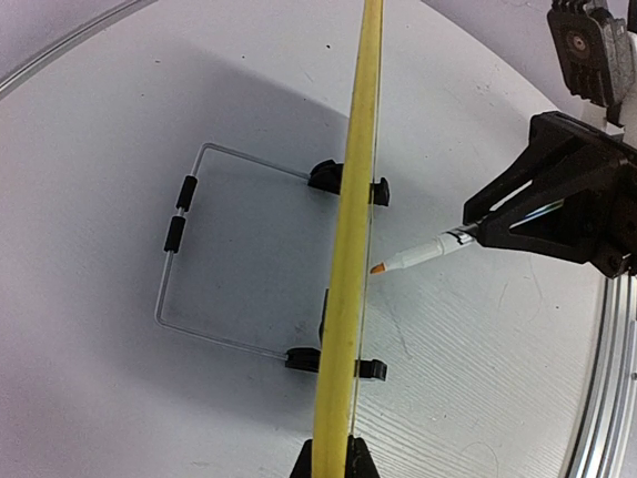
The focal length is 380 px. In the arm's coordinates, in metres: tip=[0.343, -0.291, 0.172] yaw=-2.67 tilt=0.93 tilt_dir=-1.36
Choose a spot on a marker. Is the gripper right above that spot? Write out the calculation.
Marker: pixel (454, 239)
Going straight down, the gripper lands at: (259, 432)
Error right in the image ≈ 0.067 m
Error up in the image ≈ 0.090 m
Image right, in the arm's axes = (cos(yaw), sin(yaw)) = (cos(-2.67), sin(-2.67)) = (-0.891, -0.454)
Image up, in the arm's axes = (-sin(yaw), cos(yaw)) = (0.454, -0.891)
Move = error right × image right + error up × image up = 0.067 × (-0.891, -0.454) + 0.090 × (0.454, -0.891) = (-0.019, -0.111) m
New position = tip + move = (0.343, -0.291) + (-0.019, -0.111) = (0.324, -0.402) m
Distance to move = √((-0.019)² + (-0.111)²) = 0.113 m
Lined up (within 0.02 m)? 0.113 ≥ 0.02, so no
